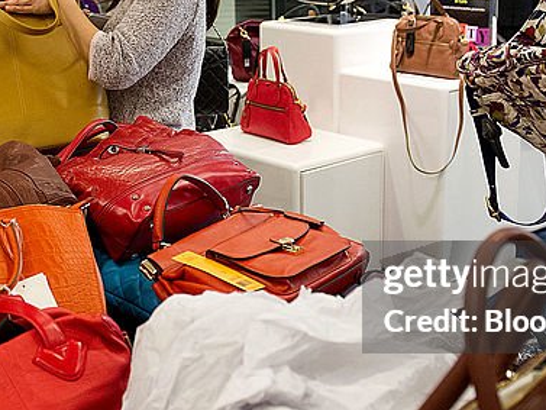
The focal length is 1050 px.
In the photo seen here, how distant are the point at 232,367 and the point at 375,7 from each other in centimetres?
423

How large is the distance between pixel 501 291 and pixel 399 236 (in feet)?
9.24

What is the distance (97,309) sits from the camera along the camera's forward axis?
1670 millimetres

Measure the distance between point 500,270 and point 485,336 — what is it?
105 mm

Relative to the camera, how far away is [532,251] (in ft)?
2.82

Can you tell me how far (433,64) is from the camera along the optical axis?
365 cm

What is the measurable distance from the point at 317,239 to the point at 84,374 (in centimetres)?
60

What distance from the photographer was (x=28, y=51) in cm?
241

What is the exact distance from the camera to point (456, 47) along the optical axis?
358 cm

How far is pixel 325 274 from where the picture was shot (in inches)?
68.5

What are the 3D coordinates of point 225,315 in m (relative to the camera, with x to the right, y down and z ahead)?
(-0.05, 0.12, 1.15)

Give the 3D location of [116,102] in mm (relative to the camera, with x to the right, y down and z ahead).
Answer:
(-395, -259, 2610)

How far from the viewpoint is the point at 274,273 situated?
169 cm

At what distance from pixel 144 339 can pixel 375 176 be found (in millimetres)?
2581

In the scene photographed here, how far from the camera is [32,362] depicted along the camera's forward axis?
1338mm

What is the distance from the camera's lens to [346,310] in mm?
1191

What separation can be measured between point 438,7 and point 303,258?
7.31ft

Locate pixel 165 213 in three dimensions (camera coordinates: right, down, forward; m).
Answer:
(-0.20, 0.02, 1.98)
